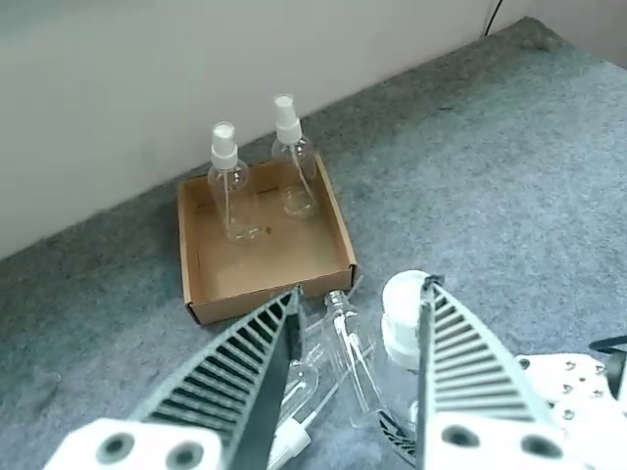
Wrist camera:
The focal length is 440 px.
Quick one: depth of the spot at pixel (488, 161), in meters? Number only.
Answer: 0.437
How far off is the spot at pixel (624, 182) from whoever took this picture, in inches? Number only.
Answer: 16.3
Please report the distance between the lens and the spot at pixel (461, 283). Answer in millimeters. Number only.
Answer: 377
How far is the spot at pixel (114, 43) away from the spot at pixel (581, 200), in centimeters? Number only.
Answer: 45.6
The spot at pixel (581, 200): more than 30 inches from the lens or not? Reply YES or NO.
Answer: NO
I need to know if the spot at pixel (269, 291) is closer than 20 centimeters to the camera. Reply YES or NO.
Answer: NO
